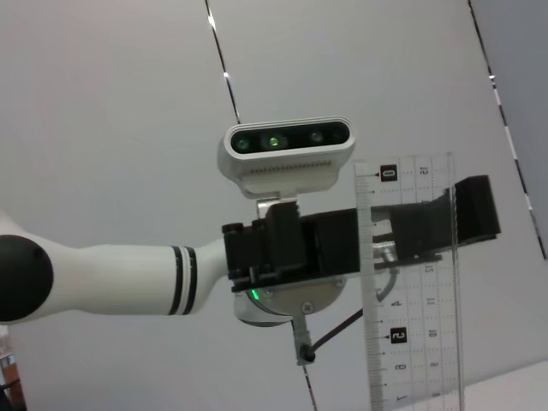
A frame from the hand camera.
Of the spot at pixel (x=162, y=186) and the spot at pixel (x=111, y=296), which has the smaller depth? spot at pixel (x=111, y=296)
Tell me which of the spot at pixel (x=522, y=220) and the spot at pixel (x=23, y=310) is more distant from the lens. spot at pixel (x=522, y=220)
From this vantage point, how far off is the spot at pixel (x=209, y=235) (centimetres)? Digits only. 74.6
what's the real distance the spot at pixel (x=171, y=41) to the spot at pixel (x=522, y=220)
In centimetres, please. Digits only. 59.2
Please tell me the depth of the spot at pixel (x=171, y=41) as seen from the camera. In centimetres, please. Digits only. 76.0
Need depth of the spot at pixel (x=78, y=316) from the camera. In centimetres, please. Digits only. 71.4
